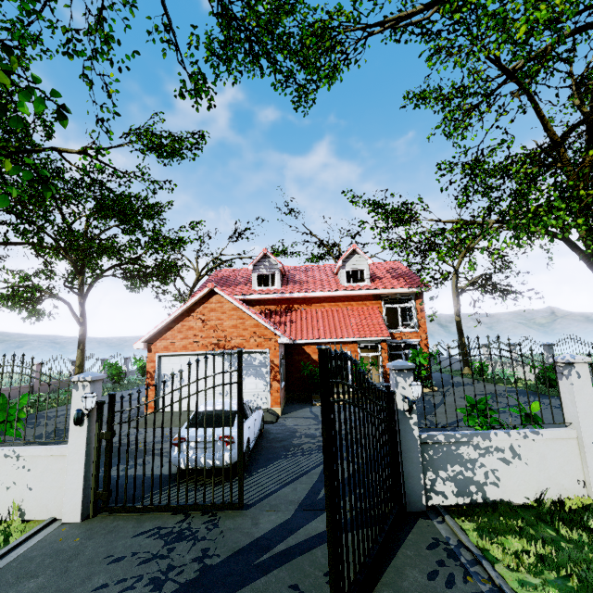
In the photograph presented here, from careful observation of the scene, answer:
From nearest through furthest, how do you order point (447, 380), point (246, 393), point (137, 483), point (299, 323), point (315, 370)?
point (137, 483) < point (246, 393) < point (315, 370) < point (299, 323) < point (447, 380)

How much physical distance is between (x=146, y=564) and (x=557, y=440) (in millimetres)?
7212

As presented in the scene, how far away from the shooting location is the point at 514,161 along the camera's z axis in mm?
16391

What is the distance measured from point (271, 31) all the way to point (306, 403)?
14720 mm

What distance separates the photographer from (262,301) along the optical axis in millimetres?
19844

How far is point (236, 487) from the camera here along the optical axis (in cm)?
642

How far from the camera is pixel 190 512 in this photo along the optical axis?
5504 millimetres

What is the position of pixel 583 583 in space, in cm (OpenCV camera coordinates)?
(348, 348, 360)

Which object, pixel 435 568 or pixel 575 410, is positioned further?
pixel 575 410

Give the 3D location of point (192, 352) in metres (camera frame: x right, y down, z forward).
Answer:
(-4.72, 2.54, 13.44)

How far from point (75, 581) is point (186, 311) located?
10.5m

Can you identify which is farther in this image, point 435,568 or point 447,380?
point 447,380

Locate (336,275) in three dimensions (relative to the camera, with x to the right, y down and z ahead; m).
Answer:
(2.98, -1.54, 21.89)

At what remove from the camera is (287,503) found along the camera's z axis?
18.7 feet

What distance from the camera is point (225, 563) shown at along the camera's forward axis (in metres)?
4.16

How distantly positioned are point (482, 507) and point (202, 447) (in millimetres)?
5697

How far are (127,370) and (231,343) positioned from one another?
21065mm

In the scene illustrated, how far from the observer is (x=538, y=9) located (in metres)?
6.69

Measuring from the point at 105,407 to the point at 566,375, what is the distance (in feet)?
65.3

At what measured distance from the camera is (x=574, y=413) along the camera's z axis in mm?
5582

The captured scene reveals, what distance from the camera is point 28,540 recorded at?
194 inches

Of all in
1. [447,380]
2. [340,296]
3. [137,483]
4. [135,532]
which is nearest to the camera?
[135,532]

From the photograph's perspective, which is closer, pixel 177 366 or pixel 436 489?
pixel 436 489
